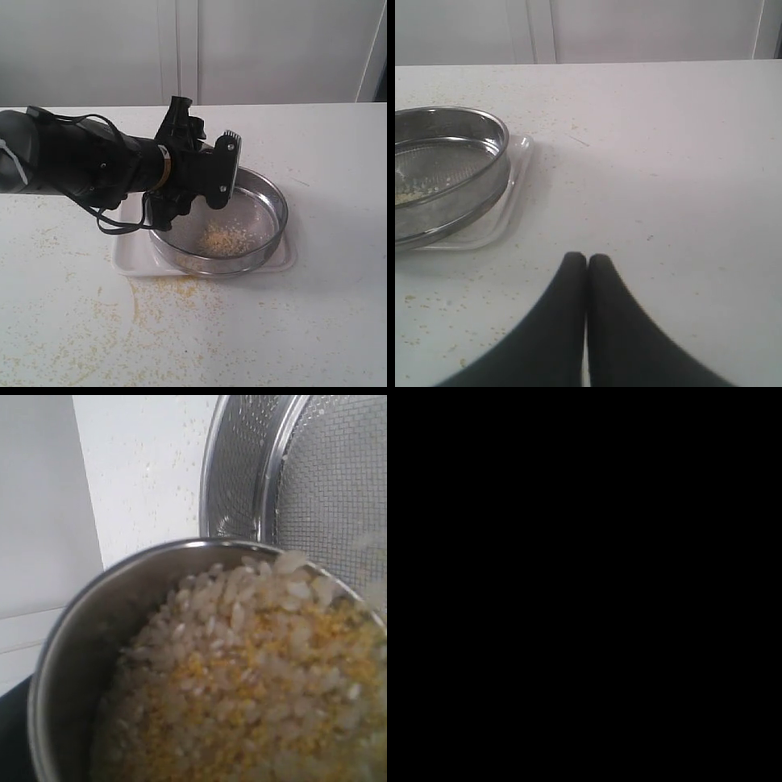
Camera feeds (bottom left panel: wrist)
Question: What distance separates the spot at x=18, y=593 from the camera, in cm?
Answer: 82.7 cm

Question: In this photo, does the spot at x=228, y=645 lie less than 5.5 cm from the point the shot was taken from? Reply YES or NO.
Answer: NO

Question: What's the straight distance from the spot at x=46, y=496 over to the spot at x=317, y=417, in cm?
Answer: 79.4 cm

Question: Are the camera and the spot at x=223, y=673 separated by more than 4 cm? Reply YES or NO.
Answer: YES

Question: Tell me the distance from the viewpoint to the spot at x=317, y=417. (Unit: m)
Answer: 0.191 m

